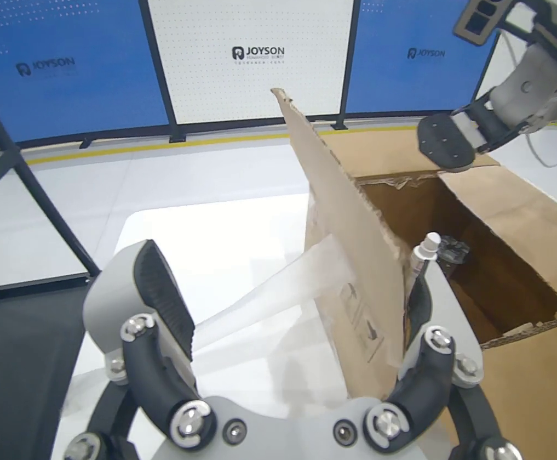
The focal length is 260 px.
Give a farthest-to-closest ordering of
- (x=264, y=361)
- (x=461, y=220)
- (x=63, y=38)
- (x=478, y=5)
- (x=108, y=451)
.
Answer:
(x=63, y=38) → (x=461, y=220) → (x=264, y=361) → (x=478, y=5) → (x=108, y=451)

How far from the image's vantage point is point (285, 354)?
325 millimetres

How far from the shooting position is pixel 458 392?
0.073 meters

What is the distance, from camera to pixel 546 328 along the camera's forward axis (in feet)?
0.551

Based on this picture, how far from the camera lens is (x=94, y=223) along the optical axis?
1494 millimetres

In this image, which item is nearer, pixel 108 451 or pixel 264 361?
pixel 108 451

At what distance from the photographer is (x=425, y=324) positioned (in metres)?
0.086

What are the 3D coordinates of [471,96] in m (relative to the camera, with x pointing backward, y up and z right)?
(-2.523, 1.347, 1.927)

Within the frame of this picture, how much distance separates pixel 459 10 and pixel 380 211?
9.002ft

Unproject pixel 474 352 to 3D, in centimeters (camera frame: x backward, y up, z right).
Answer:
(-7.8, -4.0, 6.4)

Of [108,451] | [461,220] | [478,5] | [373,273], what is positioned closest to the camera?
[108,451]

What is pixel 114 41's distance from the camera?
6.157 feet

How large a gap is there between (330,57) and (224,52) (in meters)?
0.847

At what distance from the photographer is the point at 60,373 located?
50.5 centimetres

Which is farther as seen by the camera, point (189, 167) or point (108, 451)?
point (189, 167)

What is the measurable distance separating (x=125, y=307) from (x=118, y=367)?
0.060 ft

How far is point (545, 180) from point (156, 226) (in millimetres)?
2781

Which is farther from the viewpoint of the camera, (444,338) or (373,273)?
(373,273)

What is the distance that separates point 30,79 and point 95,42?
55.9 cm

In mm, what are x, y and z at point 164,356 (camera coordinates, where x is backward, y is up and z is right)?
(-76, -38, -34)

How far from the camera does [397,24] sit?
2.055m

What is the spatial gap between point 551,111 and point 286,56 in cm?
231.2

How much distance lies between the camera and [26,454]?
39.8 centimetres
